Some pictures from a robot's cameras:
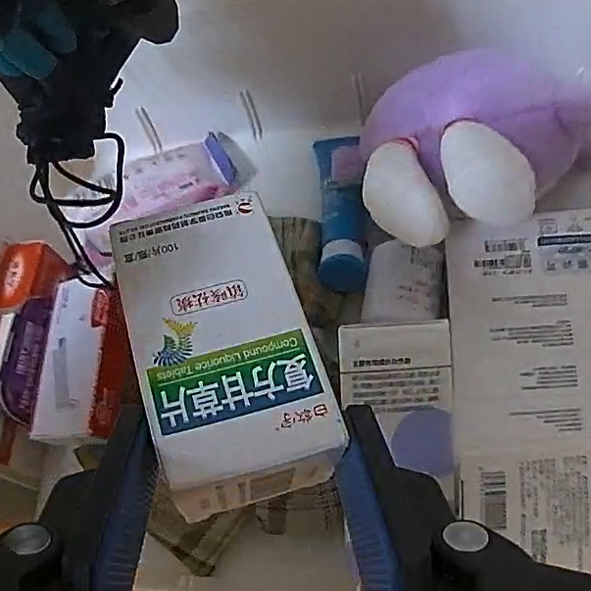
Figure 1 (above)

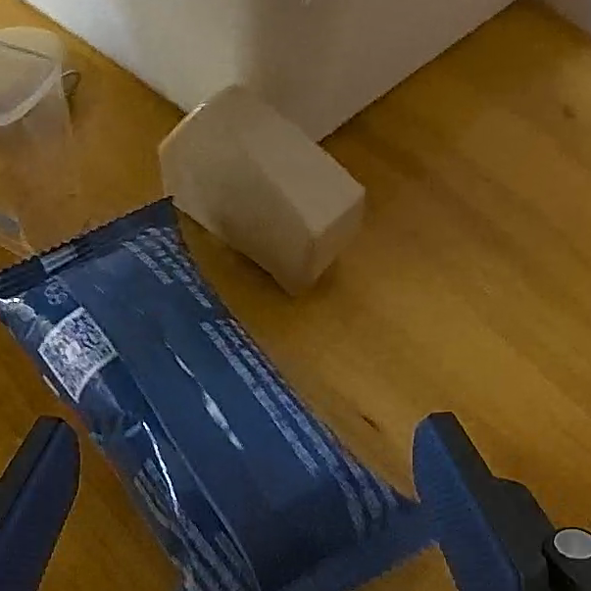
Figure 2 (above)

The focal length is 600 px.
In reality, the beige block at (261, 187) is 4.1 centimeters wide.
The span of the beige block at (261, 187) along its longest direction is 5.7 centimeters.
